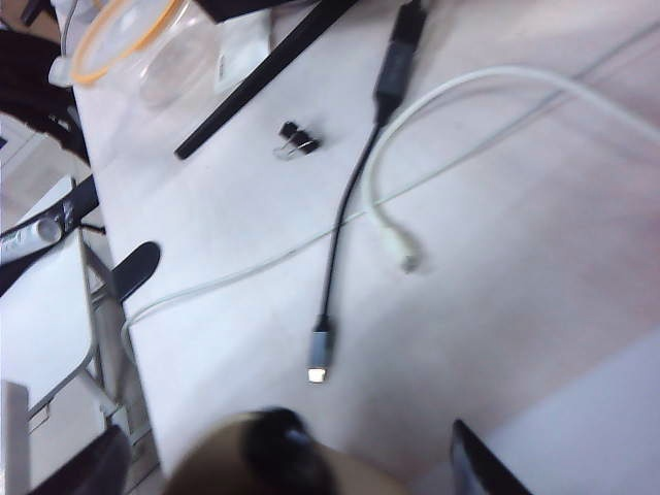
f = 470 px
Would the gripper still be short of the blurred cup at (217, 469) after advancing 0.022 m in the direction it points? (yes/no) Yes
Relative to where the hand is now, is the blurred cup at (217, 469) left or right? Left, no doubt.
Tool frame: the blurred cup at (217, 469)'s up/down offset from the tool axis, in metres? That's 0.068 m down, gripper frame.
